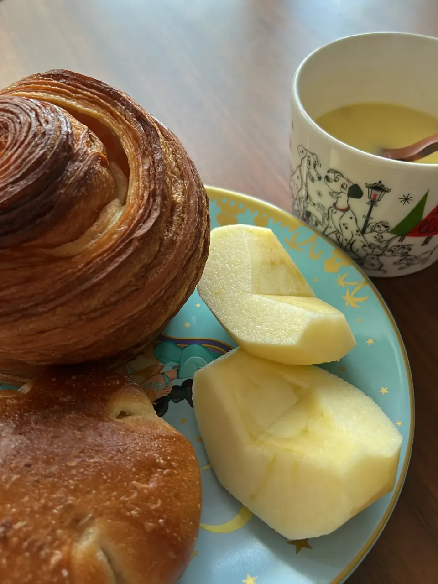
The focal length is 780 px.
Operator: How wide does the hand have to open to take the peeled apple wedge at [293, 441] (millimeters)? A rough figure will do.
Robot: 49 millimeters
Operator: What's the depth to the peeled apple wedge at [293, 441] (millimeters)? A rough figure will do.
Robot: 239 millimeters
